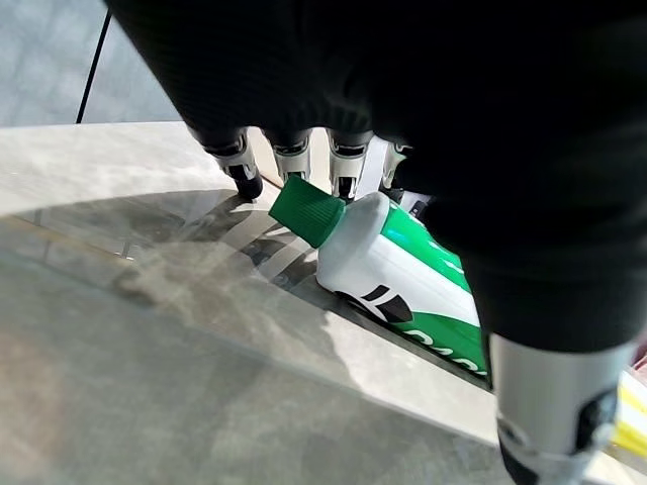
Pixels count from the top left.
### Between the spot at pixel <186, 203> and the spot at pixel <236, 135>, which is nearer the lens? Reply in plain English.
Depth-wise, of the spot at pixel <236, 135> and the spot at pixel <186, 203>, the nearer is the spot at pixel <236, 135>.

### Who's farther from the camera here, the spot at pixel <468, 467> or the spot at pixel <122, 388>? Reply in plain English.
Out of the spot at pixel <468, 467> and the spot at pixel <122, 388>, the one further from the camera is the spot at pixel <468, 467>.

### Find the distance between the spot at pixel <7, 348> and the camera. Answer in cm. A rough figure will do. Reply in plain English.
The spot at pixel <7, 348> has a depth from the camera of 7cm.

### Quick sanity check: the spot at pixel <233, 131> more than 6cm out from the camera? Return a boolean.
true

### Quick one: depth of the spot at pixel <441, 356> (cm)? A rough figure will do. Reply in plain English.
The distance between the lens and the spot at pixel <441, 356> is 14cm.

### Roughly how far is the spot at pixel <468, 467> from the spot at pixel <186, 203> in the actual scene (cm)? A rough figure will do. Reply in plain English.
The 3D distance between the spot at pixel <468, 467> and the spot at pixel <186, 203> comes to 16cm.

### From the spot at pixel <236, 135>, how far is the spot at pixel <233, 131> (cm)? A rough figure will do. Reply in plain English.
The straight-line distance between the spot at pixel <236, 135> and the spot at pixel <233, 131> is 1cm.

